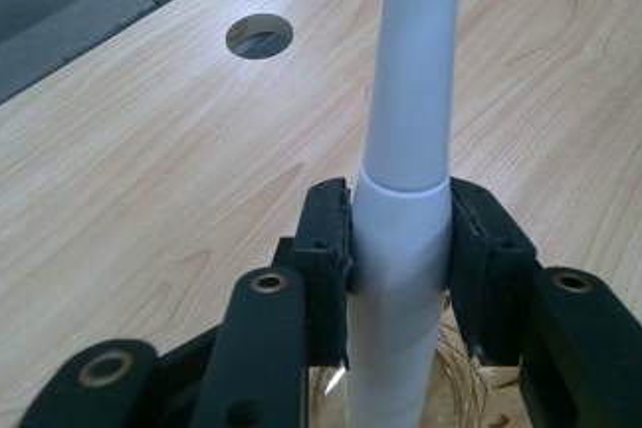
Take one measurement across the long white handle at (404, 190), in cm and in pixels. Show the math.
True span ≈ 1.8 cm
Endpoints: (358, 188), (449, 192)
Span in the image = √((449 − 358)² + (192 − 188)²) = 91 px
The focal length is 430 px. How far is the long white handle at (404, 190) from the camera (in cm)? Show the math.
Depth = focal length × true span / span in the image = 430 × 1.8 / 91 = 8.5 cm
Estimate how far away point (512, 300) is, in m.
0.076
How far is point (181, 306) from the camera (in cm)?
21.4
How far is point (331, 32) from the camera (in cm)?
31.5
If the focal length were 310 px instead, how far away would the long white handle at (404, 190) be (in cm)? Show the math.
Depth = focal length × true span / span in the image = 310 × 1.8 / 91 = 6.1 cm
